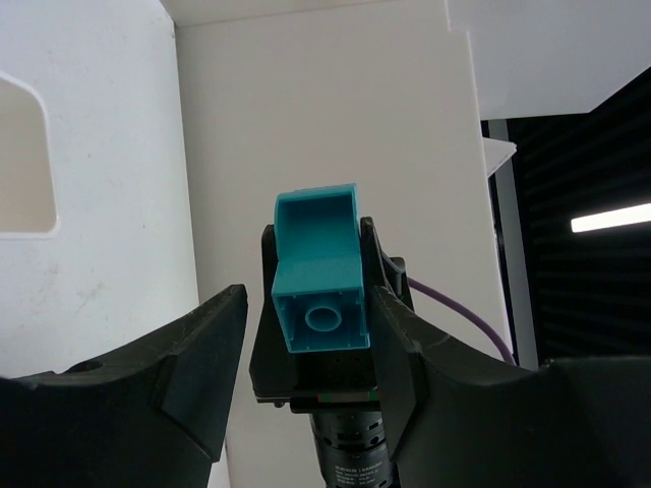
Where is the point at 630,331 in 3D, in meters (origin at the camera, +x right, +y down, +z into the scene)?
(2.293, 0.624, 2.982)

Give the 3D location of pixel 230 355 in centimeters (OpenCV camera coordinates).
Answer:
(-3.0, 3.3, 12.3)

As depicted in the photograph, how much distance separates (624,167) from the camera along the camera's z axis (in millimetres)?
2796

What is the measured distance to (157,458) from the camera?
0.071 m

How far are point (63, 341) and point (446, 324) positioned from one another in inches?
23.62

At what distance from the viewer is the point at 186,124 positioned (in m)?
0.735

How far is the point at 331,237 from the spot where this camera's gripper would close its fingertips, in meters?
0.023

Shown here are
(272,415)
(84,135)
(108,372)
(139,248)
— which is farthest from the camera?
(272,415)

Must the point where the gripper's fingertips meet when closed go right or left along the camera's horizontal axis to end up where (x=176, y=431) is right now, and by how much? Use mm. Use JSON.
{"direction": "left", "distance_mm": 25}

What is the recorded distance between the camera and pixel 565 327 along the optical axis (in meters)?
3.696

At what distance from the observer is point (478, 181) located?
29.29 inches

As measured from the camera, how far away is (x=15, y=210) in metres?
0.259

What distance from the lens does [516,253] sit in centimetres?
405.5

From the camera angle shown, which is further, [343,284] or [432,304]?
[432,304]

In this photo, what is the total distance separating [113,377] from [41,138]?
26.7cm

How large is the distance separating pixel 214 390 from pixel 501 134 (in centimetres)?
448.1

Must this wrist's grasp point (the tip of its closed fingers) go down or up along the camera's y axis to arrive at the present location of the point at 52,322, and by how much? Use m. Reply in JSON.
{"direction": "down", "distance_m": 0.045}

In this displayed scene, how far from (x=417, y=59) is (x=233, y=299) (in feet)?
2.464

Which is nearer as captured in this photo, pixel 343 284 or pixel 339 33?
pixel 343 284

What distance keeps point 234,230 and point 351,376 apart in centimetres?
57.7

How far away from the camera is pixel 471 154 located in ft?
2.445

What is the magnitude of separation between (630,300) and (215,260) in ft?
10.927

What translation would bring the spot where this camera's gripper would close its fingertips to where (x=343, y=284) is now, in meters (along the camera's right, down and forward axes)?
(0.011, -0.004, -0.014)

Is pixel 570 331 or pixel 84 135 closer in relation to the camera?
pixel 84 135

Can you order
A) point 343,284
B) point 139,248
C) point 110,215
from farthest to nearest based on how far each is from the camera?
point 139,248
point 110,215
point 343,284

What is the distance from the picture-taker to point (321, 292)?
0.135 meters

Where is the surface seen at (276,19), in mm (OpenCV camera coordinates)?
(-97, -434, 744)
